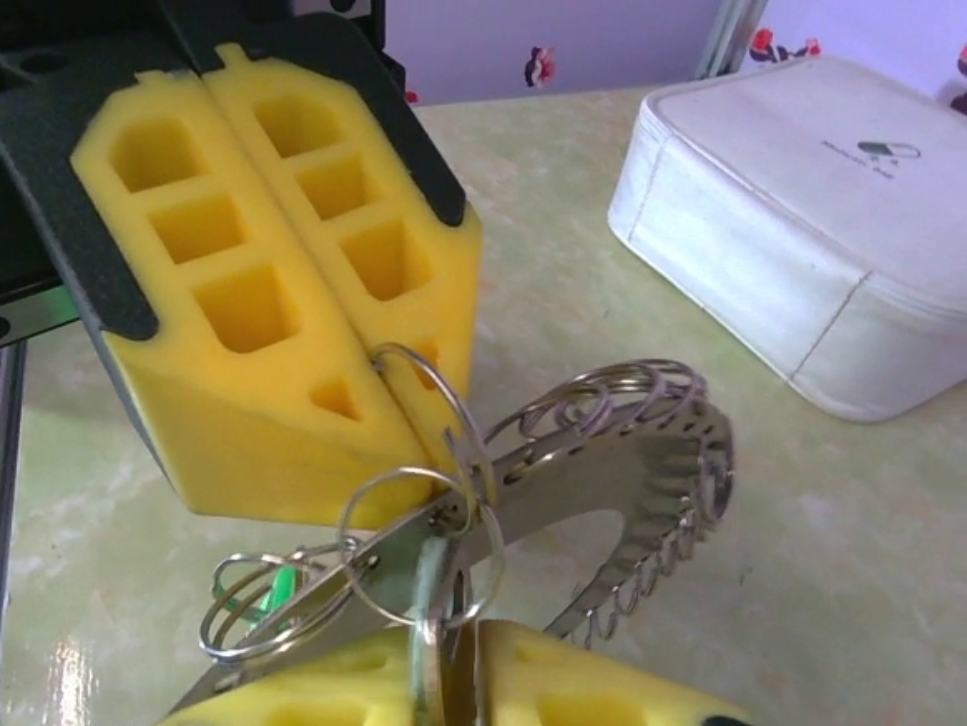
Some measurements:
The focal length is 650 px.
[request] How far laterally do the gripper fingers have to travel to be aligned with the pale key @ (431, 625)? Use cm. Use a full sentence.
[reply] For the fingers to line up with the pale key @ (431, 625), the hand should shift 0.3 centimeters to the left.
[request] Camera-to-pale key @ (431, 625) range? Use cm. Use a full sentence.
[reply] The distance between the camera and the pale key @ (431, 625) comes out to 7.5 centimeters.
